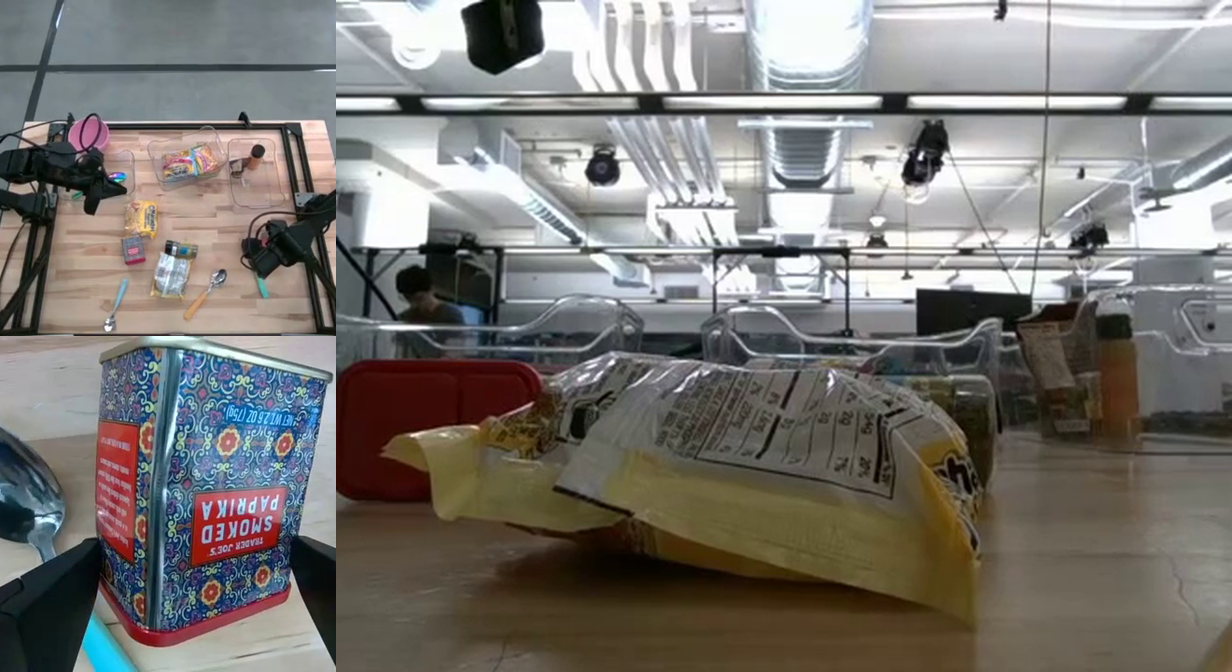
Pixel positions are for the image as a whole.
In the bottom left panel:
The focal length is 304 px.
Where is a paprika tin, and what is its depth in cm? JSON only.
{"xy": [199, 484], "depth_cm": 7.8}
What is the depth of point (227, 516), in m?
0.09
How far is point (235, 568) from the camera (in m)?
0.09
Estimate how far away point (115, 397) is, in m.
0.08
